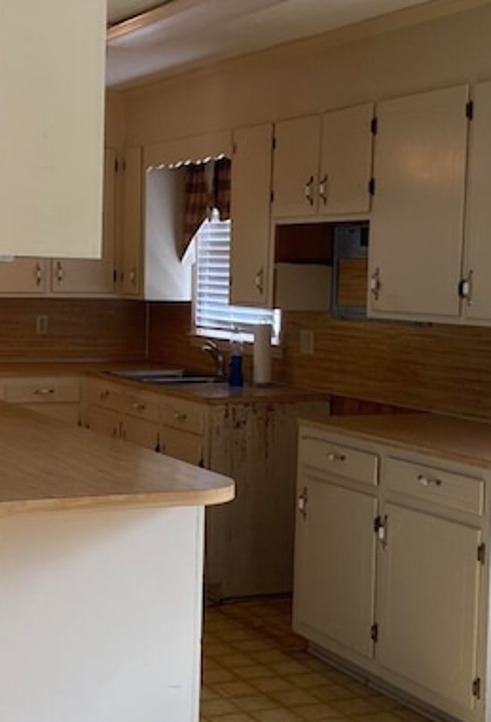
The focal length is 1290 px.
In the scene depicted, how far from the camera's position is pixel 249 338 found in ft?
22.0

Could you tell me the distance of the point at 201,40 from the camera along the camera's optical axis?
18.2 feet

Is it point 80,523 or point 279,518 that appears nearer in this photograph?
point 80,523

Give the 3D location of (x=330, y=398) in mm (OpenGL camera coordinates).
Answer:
(387, -173, -5959)

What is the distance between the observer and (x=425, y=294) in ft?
15.4

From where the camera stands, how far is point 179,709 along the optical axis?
367 centimetres

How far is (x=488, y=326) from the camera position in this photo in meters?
4.79

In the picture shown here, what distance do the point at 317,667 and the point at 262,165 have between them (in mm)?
2238

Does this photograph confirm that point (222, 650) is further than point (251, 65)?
No

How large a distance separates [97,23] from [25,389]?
3644 mm

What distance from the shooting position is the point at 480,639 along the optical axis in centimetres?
407

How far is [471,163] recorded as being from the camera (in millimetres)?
4488

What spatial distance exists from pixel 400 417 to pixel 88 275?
2.79 meters

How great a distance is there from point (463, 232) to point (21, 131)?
5.68ft

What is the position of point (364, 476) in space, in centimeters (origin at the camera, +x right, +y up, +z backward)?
(42, -41, -459)

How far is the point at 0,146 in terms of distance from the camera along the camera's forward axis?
3429mm

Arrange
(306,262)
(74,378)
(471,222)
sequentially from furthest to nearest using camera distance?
1. (74,378)
2. (306,262)
3. (471,222)

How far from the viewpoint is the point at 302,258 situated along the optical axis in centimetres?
581

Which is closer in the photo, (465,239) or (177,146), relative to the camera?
(465,239)

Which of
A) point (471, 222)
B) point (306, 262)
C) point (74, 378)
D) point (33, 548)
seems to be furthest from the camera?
point (74, 378)

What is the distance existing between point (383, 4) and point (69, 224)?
184cm

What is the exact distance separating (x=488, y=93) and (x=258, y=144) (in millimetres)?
1618

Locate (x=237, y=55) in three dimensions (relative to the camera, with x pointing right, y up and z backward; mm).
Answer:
(-38, 1419, -6011)
